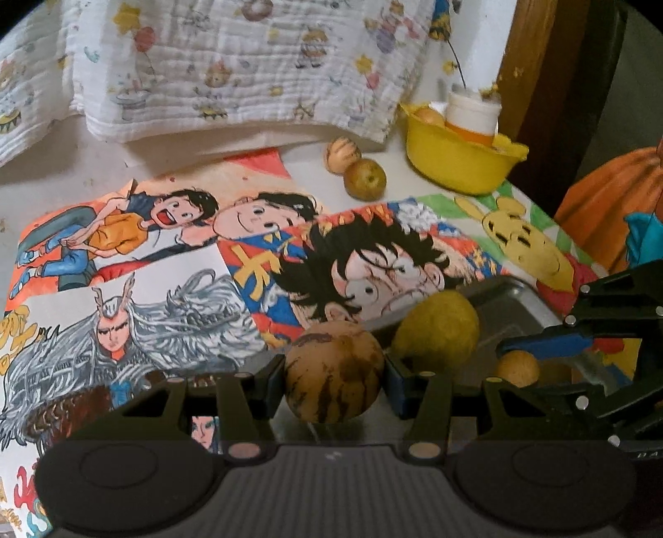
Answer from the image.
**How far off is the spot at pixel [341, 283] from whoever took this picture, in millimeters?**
267

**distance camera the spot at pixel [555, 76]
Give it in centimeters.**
37.4

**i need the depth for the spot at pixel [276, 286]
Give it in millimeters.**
252

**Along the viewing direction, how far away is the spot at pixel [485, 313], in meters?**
0.263

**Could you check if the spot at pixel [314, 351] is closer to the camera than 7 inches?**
Yes

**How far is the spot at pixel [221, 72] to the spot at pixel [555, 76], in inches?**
23.6

